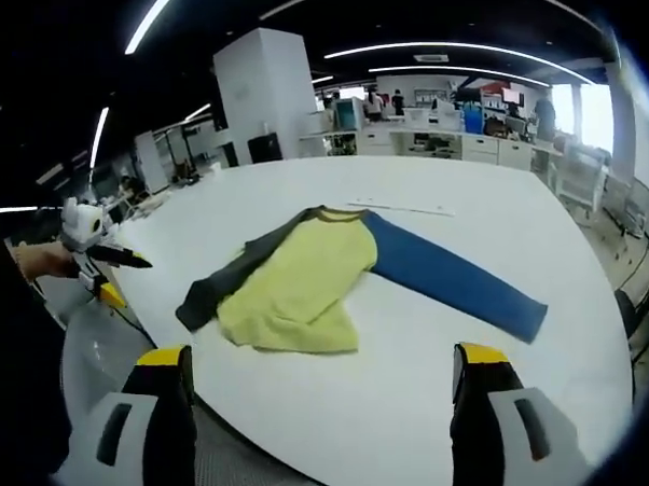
Please tell me the depth of point column 440, row 208 as seen from the camera. Answer: 533 mm, roughly.
What's the distance between point column 440, row 208 and point column 233, row 372? Answer: It's about 571 mm.
how far between point column 203, row 207 and point column 487, row 319 Answer: Straight line: 1044 mm.
the depth at point column 233, row 372? Answer: I'd estimate 255 mm.
Distance of point column 152, row 294 from the lens? Answer: Close to 431 mm.
Is distance camera to point column 203, row 207 smaller than 2000 mm? Answer yes or no. Answer: Yes.
